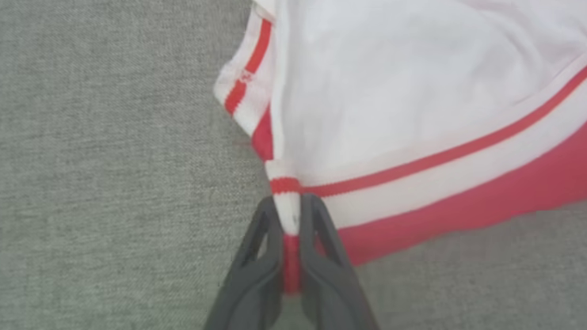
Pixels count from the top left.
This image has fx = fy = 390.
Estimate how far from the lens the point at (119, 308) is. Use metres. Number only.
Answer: 0.12
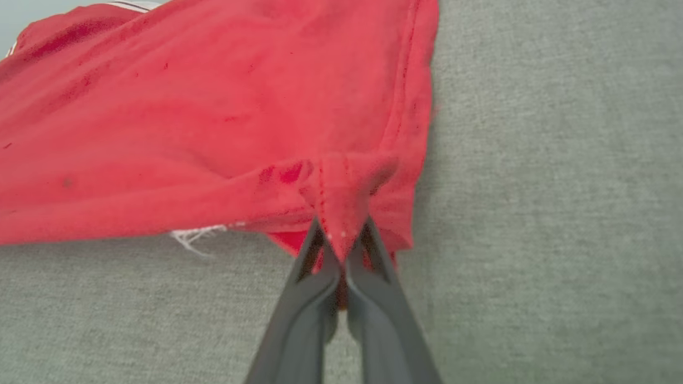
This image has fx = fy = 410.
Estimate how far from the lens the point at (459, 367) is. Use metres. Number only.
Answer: 0.12
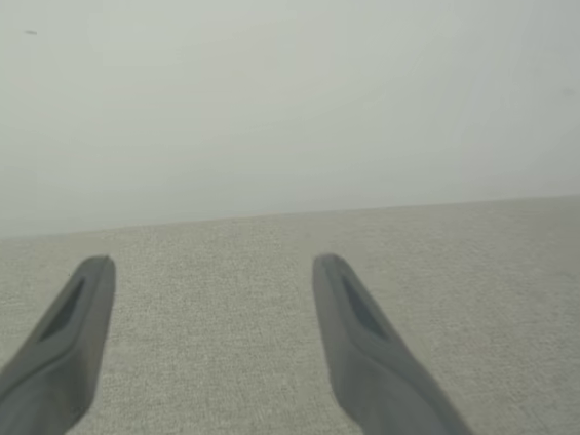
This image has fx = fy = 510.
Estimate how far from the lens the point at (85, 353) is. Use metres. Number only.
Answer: 0.08
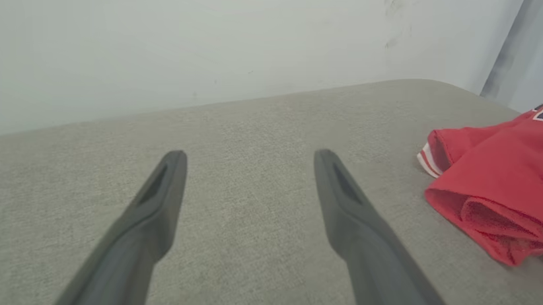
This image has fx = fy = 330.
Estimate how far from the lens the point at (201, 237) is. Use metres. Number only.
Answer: 0.22
